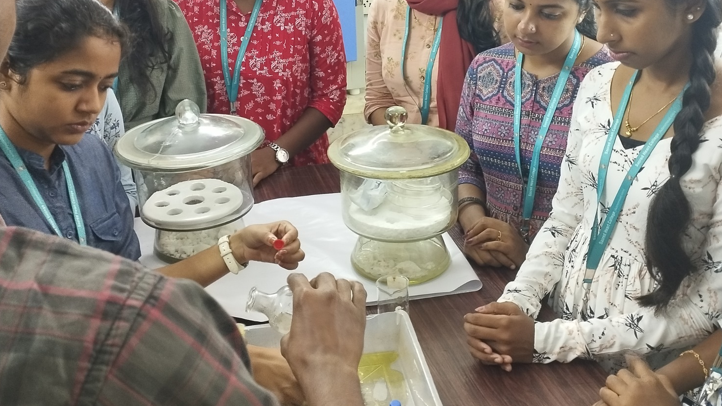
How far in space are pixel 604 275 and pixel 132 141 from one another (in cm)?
106

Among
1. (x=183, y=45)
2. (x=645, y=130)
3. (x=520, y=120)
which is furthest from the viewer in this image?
(x=183, y=45)

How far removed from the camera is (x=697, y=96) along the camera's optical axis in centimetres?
124

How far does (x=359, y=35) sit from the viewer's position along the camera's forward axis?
4.11 meters

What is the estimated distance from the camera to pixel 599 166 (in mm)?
1374

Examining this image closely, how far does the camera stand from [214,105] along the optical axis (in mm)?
2284

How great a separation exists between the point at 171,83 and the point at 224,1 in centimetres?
35

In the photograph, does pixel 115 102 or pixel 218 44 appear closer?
pixel 115 102

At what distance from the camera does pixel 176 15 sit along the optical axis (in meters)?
2.11

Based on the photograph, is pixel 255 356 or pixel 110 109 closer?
pixel 255 356

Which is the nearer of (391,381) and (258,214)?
(391,381)

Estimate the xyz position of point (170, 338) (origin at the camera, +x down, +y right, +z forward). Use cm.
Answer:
(9, -13, 48)

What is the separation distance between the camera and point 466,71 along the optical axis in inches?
87.7

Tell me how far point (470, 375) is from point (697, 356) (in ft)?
1.32

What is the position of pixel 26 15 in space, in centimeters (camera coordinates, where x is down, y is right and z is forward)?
(-34, -60, 126)

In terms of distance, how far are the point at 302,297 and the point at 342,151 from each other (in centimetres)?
55

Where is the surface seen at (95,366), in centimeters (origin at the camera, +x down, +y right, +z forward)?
(11, -18, 46)

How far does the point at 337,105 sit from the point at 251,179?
645mm

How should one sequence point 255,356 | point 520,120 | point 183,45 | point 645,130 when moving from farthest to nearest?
point 183,45 > point 520,120 > point 645,130 > point 255,356

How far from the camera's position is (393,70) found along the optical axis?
2426 millimetres

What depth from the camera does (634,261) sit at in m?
1.32

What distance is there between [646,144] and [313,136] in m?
1.26

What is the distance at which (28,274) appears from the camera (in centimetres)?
48
